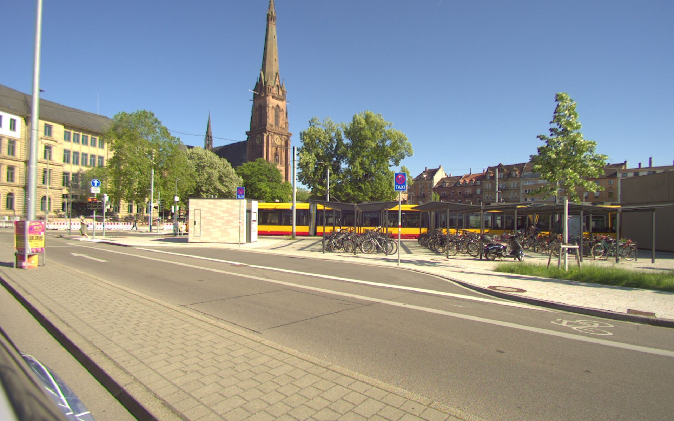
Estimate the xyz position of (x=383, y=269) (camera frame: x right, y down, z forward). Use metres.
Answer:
(1.67, 1.88, 11.25)

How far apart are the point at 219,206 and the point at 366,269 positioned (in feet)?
45.8

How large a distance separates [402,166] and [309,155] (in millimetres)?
16702

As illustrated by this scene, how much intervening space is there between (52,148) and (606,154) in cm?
8278

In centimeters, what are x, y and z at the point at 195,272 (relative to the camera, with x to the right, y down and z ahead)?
(-402, 181, 1036)

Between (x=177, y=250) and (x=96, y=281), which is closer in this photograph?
(x=96, y=281)

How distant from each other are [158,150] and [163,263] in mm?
60274

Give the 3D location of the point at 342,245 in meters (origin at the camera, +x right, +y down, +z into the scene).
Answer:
(0.51, 1.72, 17.28)

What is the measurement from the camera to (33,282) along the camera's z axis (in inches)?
292

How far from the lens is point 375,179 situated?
64.9 metres

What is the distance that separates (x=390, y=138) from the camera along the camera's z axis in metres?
62.3

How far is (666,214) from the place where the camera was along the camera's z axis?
803 inches

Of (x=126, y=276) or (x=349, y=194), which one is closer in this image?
(x=126, y=276)

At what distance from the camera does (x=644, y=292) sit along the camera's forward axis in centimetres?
793

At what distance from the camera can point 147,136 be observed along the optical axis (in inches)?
2459

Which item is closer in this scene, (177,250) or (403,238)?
(177,250)

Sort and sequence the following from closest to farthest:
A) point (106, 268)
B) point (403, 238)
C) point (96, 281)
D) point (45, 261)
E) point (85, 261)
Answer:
point (96, 281) < point (106, 268) < point (45, 261) < point (85, 261) < point (403, 238)

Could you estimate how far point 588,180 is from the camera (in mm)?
10493

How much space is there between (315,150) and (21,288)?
2306 inches

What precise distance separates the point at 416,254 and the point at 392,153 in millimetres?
42713

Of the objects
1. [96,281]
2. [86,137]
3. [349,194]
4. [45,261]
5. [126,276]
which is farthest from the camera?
[86,137]

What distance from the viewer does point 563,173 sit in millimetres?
11165

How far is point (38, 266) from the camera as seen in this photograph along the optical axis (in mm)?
10052
